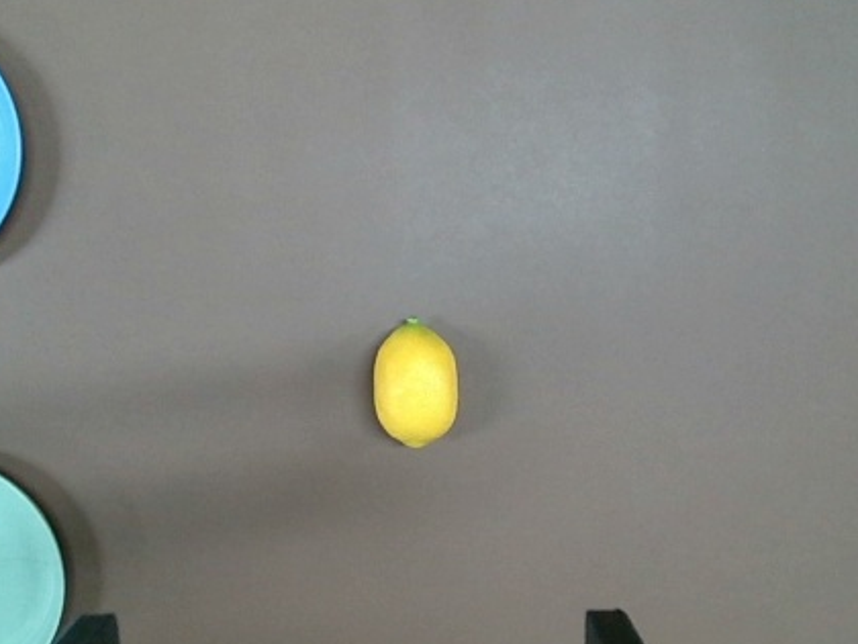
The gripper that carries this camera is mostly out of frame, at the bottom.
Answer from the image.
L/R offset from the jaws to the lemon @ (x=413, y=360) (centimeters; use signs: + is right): 1.9
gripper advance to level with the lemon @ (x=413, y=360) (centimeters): 38.4
